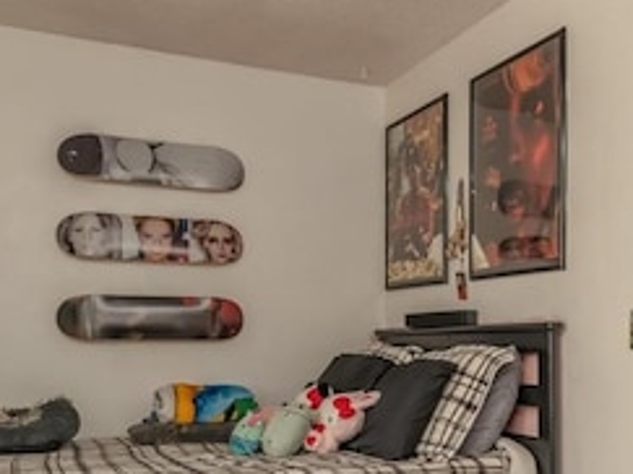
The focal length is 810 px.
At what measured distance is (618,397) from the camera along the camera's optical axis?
2493 mm

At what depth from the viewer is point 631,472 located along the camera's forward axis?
240 cm

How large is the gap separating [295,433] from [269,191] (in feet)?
5.28

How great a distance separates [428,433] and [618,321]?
30.6 inches

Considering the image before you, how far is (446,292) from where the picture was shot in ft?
12.0

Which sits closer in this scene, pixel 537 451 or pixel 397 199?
pixel 537 451

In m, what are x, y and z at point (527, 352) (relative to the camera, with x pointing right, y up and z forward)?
(0.78, -0.43, 2.89)

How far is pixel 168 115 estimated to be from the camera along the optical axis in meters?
4.12

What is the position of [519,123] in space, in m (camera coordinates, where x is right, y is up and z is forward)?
(0.80, 0.43, 3.16)

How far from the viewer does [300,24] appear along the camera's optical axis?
12.1ft

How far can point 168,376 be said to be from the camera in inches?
155

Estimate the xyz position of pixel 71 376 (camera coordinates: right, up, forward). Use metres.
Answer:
(-1.09, -0.65, 3.80)

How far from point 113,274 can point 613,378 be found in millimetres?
2371

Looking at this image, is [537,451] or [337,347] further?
[337,347]

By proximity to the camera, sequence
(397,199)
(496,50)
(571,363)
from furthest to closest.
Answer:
(397,199) → (496,50) → (571,363)

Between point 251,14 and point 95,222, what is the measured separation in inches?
45.7

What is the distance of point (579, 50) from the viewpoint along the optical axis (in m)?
2.86

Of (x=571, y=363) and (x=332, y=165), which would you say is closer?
(x=571, y=363)

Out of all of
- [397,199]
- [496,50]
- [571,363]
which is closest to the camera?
[571,363]

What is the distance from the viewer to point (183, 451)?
3124 mm

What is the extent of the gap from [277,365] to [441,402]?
1433 millimetres

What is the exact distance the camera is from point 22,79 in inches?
154

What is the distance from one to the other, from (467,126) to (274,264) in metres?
1.23
